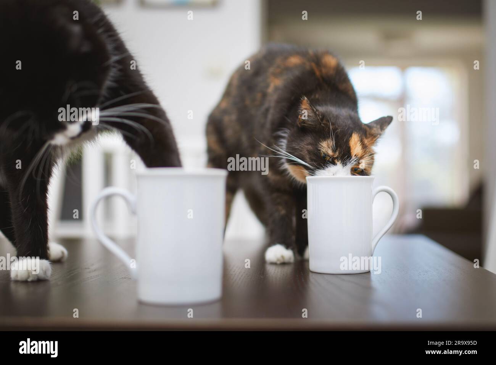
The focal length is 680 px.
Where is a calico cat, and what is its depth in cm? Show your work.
Pixel: (289, 132)
Edge pixels: (272, 262), (301, 49)
Apparent size = √((301 - 272)² + (262 - 49)²) = 215 px
Real size ≈ 26.0 cm
Distance from the camera = focal length · real size / apparent size = 680 · 26.0 / 215 = 82.2 cm
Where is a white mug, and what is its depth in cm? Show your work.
Pixel: (174, 234)
Edge pixels: (173, 167), (175, 304)
Apparent size = √((175 - 173)² + (304 - 167)²) = 137 px
Real size ≈ 10.1 cm
Distance from the camera = focal length · real size / apparent size = 680 · 10.1 / 137 = 50.1 cm
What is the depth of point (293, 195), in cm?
80.8
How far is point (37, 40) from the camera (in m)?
0.564
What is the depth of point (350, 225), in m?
0.596
